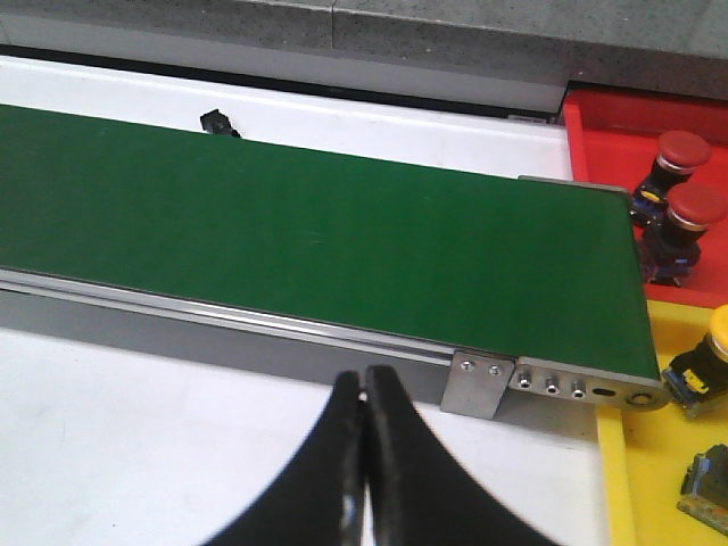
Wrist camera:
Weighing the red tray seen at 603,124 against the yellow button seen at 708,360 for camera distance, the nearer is the yellow button.
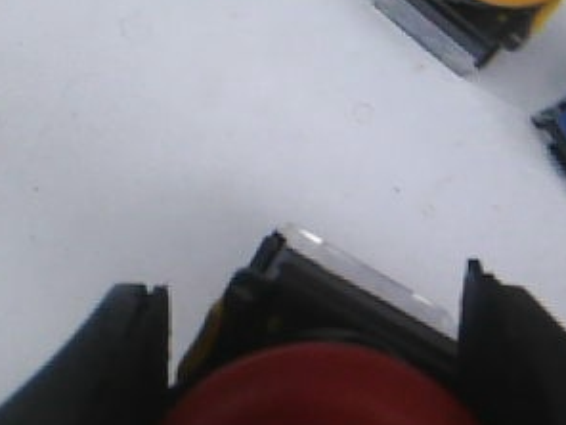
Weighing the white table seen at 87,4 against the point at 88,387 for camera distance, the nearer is the point at 88,387.
